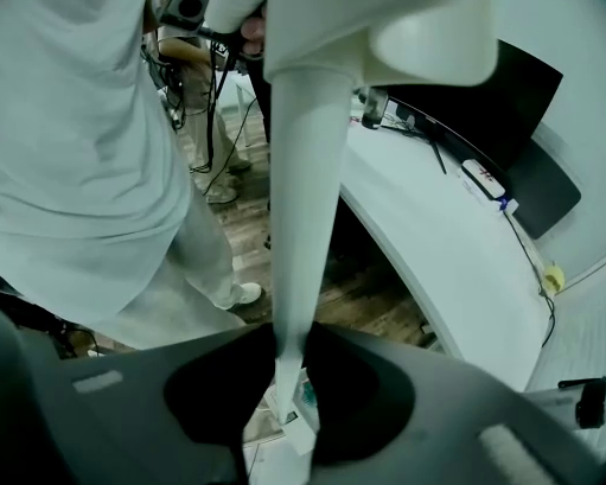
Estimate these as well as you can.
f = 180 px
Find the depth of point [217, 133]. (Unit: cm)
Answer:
107.8
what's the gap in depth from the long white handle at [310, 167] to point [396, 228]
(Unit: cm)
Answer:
29.9
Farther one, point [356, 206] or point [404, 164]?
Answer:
point [404, 164]
